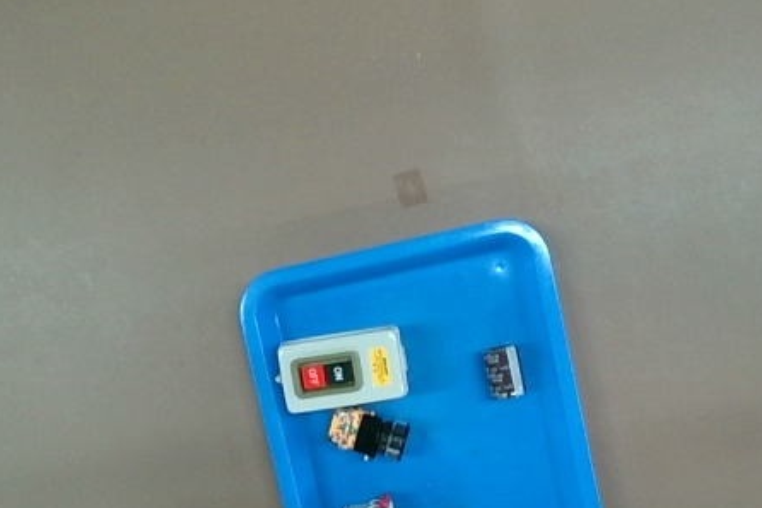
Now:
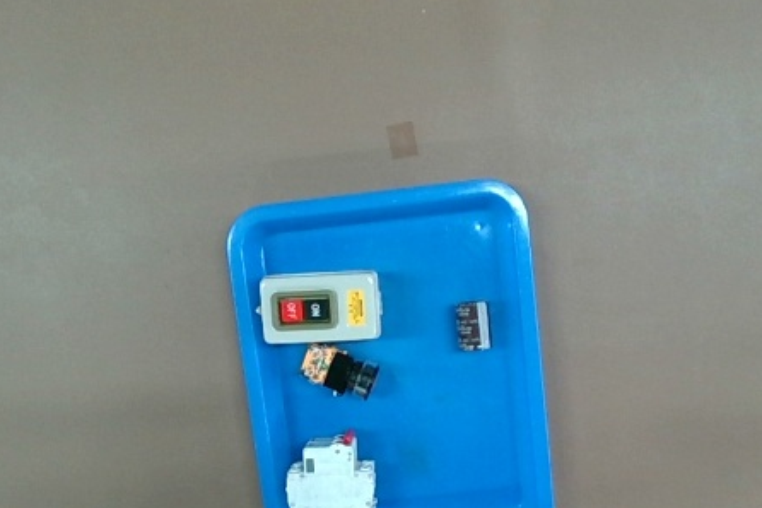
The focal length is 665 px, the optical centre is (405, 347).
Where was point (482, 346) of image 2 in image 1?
[516, 392]
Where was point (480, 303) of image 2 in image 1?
[509, 348]
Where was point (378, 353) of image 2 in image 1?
[407, 410]
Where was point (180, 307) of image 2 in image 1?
[197, 382]
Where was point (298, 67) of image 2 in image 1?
[296, 126]
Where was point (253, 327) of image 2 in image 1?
[275, 397]
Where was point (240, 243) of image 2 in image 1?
[253, 311]
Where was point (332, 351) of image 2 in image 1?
[359, 414]
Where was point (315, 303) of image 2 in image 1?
[337, 366]
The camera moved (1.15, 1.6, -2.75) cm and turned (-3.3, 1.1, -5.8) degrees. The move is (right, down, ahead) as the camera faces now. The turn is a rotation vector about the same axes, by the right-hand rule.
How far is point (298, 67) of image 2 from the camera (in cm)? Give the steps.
Match in image 1: (296, 126)
Lens distortion: small
Without the rotation = (296, 126) rotated by (3.3, -1.1, 5.8) degrees = (306, 71)
Disparity in x = 306 - 298 = 8 px, too small to triangulate
Depth by eye: about 58.1 cm
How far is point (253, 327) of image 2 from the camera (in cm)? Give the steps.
Match in image 1: (275, 397)
Lens distortion: small
Without the rotation = (275, 397) rotated by (3.3, -1.1, 5.8) degrees = (260, 345)
Disparity in y = 345 - 327 = 18 px
Pixels from centre = 345 - 347 = -2 px
Depth = (focal length * move down - pixels from centre * move ahead) / disparity = (665 * 1.6 - (-2) * (-2.75)) / 18 = (1064 - 5.5) / 18 = 1058.5 / 18 = 58.8 cm
